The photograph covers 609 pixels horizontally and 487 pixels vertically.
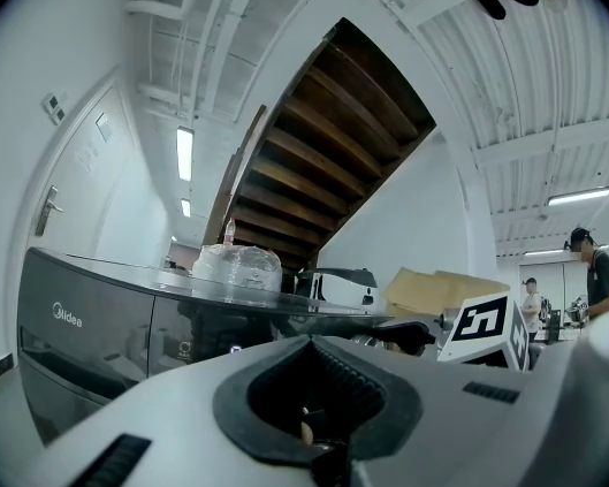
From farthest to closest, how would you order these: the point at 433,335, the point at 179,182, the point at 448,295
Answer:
the point at 179,182
the point at 448,295
the point at 433,335

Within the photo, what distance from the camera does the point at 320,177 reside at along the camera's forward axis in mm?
1638

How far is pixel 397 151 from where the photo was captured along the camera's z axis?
1.472m

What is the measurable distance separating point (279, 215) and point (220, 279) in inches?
44.26

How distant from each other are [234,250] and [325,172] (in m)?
1.050

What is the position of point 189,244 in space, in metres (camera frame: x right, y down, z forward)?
(-3.118, 0.007, 4.235)

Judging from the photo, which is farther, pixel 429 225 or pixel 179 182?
pixel 179 182

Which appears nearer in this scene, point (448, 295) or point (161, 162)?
point (448, 295)

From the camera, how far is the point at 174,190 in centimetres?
314.1

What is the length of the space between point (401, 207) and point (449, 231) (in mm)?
516

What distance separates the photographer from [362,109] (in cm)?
119.0

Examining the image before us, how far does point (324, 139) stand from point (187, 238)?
4287 mm

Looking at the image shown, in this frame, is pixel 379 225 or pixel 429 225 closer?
pixel 429 225

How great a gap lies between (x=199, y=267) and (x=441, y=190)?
1994 millimetres

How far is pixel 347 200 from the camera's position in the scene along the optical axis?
1916 mm

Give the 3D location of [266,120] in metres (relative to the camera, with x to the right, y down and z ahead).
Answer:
(-0.289, -0.938, 1.161)

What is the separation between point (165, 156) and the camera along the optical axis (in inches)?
86.20

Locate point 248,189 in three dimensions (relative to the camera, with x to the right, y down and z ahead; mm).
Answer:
(-522, -506, 1546)

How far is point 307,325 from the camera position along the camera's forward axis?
173 millimetres

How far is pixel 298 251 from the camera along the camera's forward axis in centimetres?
232.3

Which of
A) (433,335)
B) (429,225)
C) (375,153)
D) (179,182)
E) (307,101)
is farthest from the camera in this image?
(179,182)

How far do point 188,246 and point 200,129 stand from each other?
3.424 metres

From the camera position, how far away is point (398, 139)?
1.445 meters
